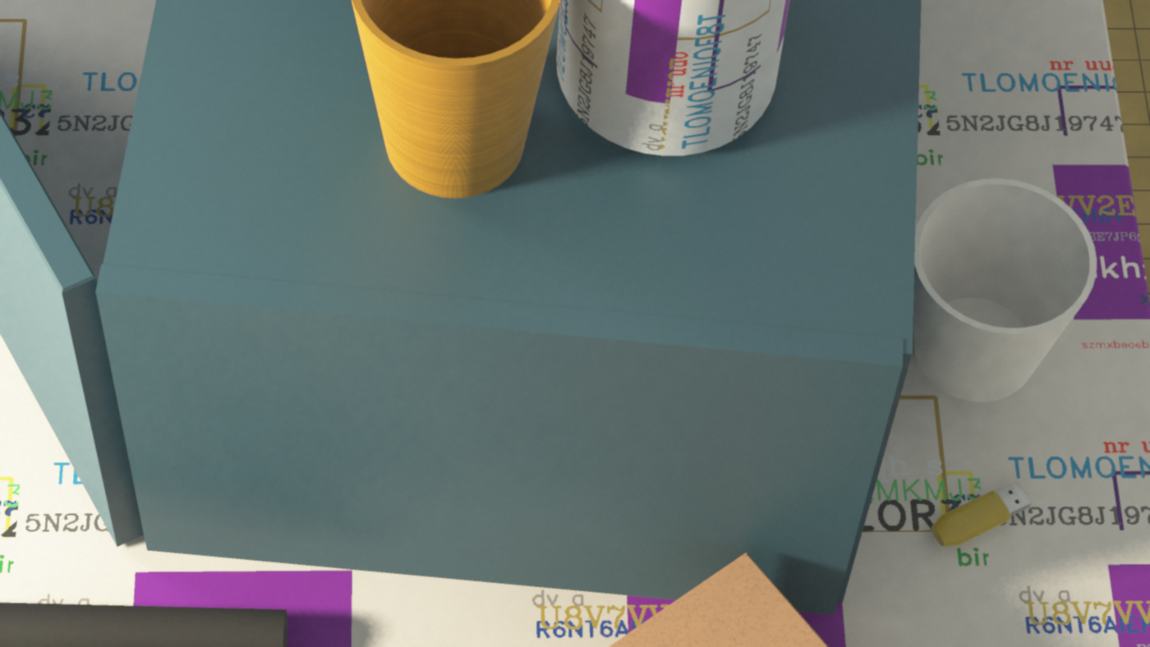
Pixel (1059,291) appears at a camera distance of 126.9 cm.
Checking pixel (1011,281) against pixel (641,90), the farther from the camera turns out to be pixel (1011,281).
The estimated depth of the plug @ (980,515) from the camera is 124.8 cm.
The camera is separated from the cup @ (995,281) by 130.2 cm.
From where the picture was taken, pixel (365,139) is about 109.1 cm away.
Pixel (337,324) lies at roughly 105.6 cm from the camera.
